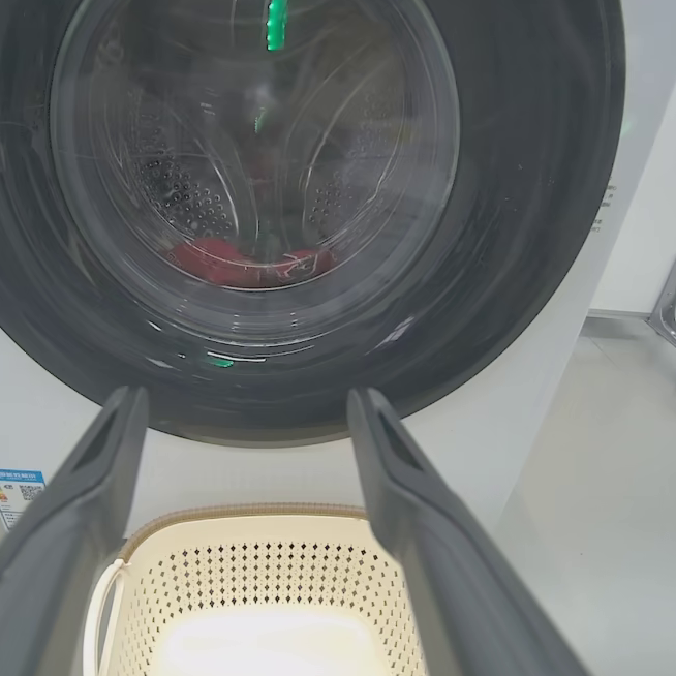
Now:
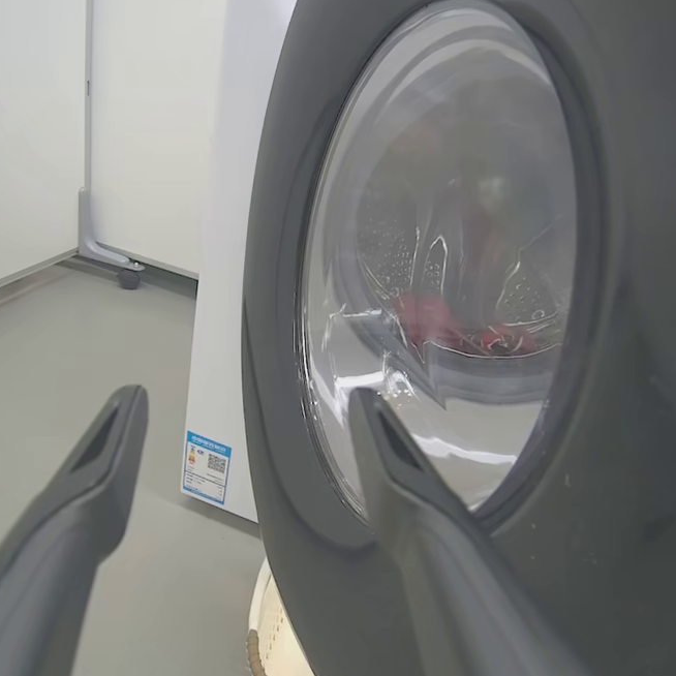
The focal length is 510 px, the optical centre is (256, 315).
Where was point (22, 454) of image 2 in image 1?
out of view
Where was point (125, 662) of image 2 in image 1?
out of view
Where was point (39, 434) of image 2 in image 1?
out of view
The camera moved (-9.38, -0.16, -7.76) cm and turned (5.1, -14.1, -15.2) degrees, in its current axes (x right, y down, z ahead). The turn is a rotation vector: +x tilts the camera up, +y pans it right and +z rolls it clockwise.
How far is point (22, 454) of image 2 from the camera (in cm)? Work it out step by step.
In image 1: out of view, so can't triangulate
Depth by eye ≈ 72.4 cm
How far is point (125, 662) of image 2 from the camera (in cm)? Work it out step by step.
In image 1: out of view, so can't triangulate
Depth by eye ≈ 50.6 cm
